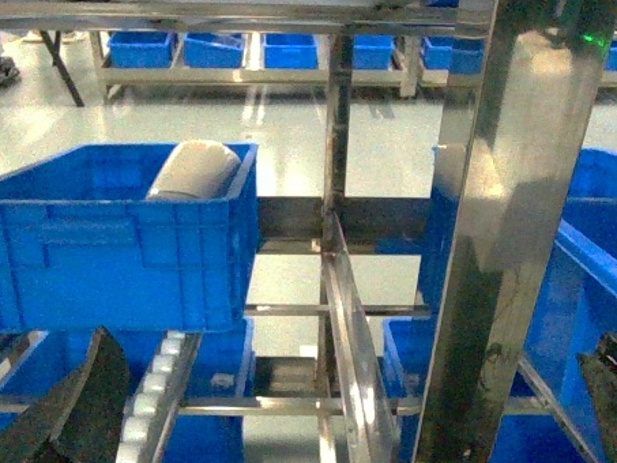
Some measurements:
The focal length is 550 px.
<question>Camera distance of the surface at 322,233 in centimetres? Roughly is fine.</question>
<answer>It's roughly 104cm from the lens.</answer>
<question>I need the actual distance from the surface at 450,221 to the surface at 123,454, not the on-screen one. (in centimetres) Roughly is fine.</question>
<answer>They're about 40cm apart.</answer>
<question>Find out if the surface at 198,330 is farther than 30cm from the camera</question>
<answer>yep</answer>
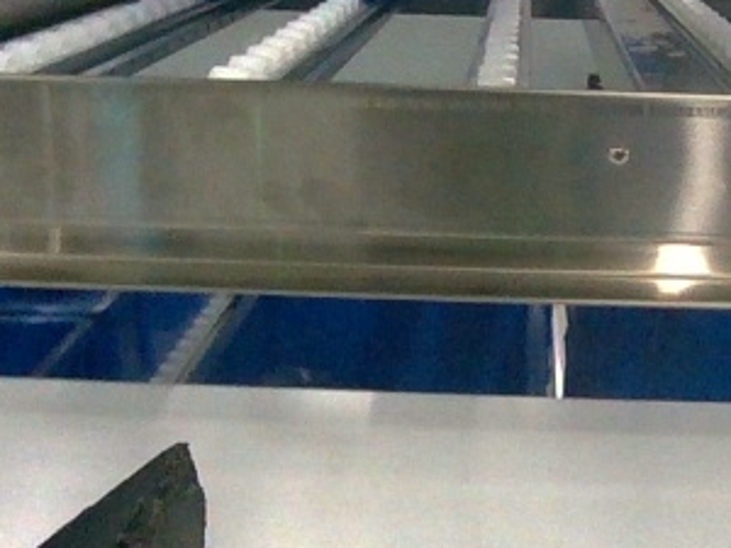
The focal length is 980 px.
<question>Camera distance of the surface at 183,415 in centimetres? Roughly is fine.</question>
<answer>It's roughly 52cm from the lens.</answer>
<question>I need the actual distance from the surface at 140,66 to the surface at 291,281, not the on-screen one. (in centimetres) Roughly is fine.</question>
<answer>They're about 38cm apart.</answer>
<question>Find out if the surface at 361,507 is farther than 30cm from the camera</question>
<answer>yep</answer>
